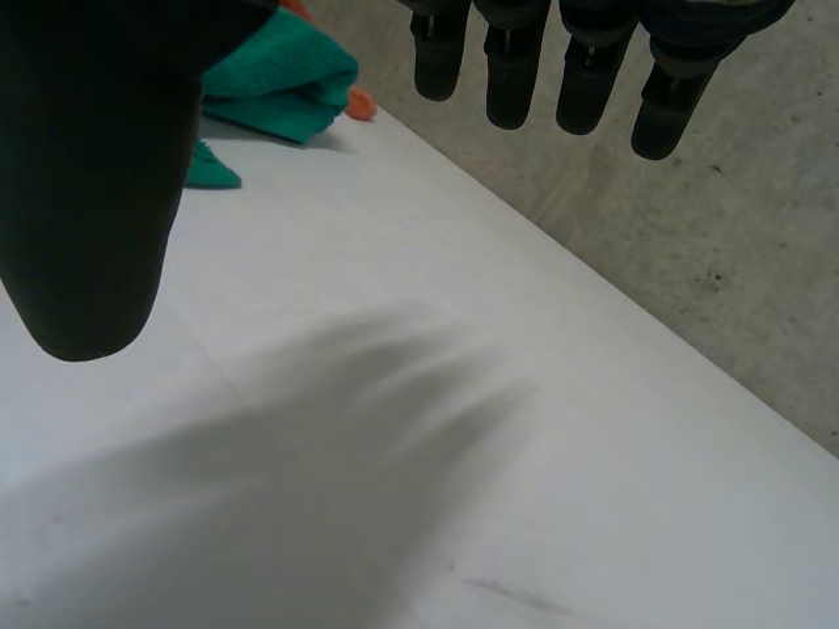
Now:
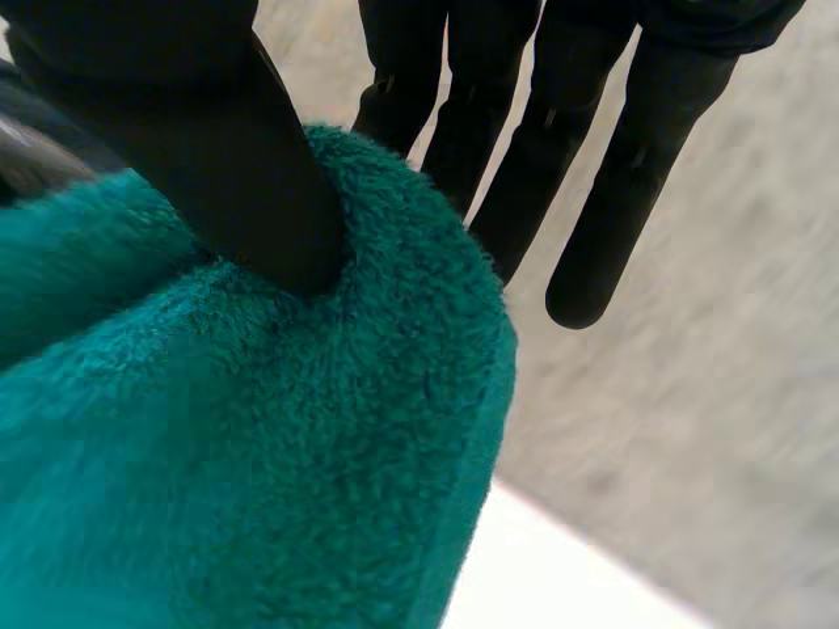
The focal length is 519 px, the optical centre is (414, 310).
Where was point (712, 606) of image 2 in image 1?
[797, 405]
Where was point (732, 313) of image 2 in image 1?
out of view
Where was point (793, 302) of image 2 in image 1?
out of view
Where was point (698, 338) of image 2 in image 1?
out of view
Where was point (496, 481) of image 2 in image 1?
[599, 274]
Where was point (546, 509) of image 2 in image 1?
[645, 303]
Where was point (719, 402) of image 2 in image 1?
out of view
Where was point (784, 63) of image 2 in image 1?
out of view
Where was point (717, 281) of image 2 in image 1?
out of view
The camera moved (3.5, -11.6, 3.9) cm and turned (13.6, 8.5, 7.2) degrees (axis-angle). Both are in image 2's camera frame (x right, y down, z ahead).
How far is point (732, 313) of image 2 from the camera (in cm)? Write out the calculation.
Same point in image 1: out of view, so can't triangulate
Estimated depth ≈ 50.9 cm
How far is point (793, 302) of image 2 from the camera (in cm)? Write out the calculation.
Same point in image 1: out of view, so can't triangulate
Estimated depth ≈ 48.7 cm
